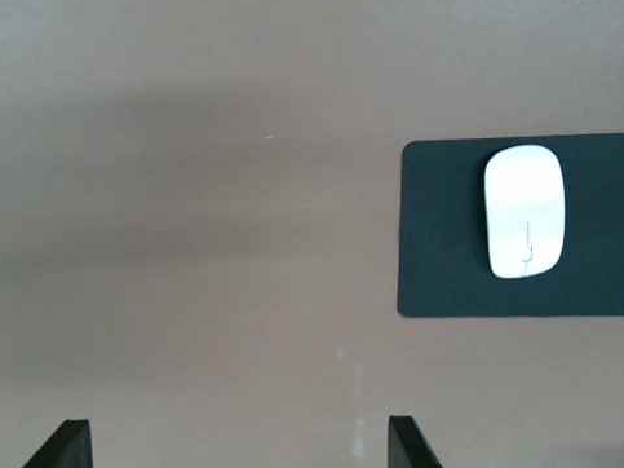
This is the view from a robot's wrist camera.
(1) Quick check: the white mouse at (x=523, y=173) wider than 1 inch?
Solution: Yep.
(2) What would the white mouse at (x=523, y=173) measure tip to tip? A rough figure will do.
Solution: 4 inches or so.
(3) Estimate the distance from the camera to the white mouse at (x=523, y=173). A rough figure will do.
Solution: It's 15 inches away.
